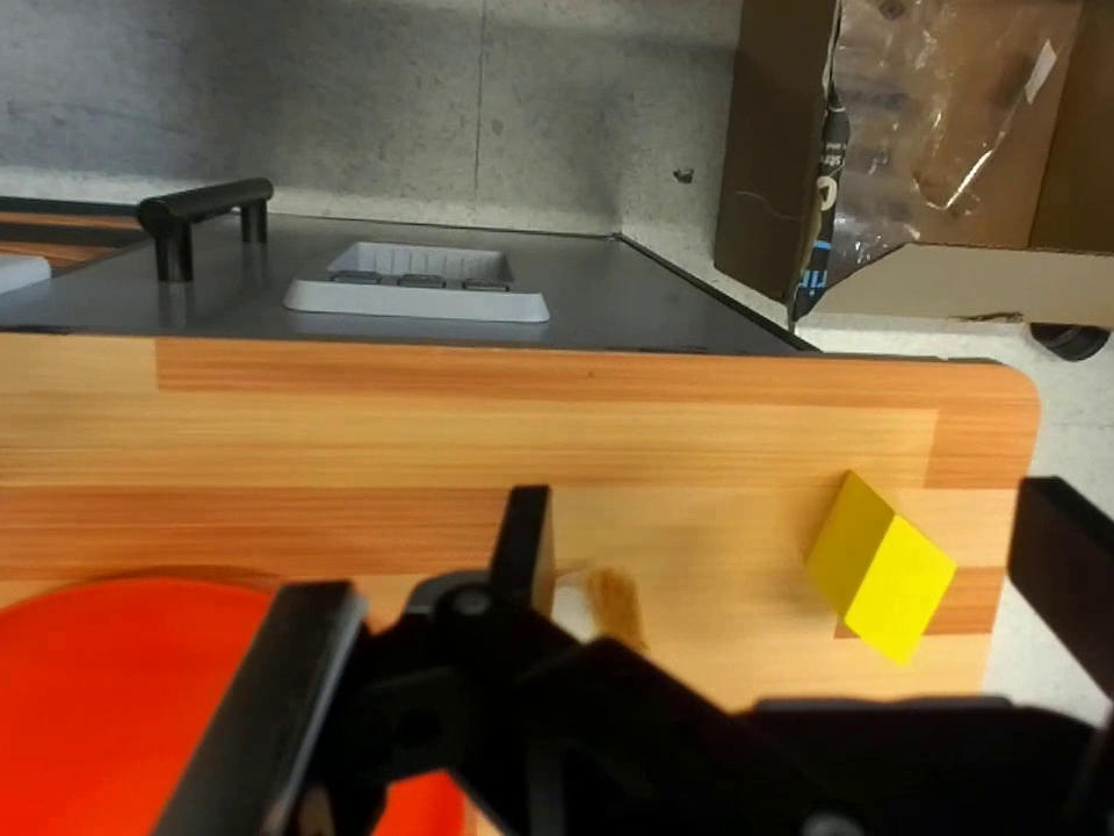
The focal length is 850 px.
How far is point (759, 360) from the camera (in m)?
0.280
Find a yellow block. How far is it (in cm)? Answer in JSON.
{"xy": [882, 570], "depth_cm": 25.0}
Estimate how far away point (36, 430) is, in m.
0.245
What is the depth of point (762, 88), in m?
0.662
